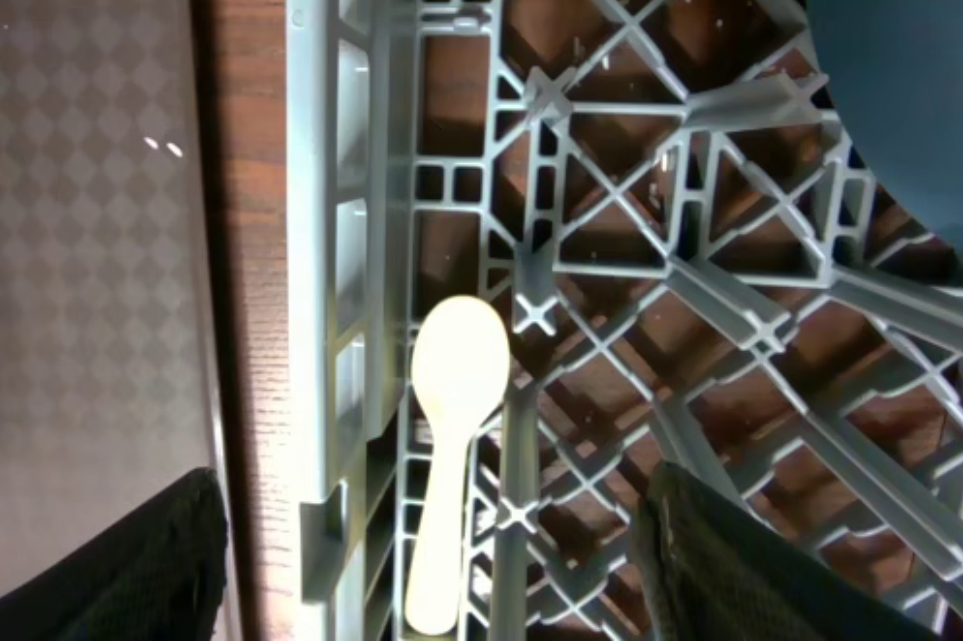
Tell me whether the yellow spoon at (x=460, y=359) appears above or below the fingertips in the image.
above
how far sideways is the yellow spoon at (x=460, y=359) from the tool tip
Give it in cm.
right by 1.2 cm
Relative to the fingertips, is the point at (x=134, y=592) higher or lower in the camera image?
lower
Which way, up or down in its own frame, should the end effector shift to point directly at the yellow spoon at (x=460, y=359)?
down
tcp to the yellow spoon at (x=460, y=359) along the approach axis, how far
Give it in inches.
4.4 in
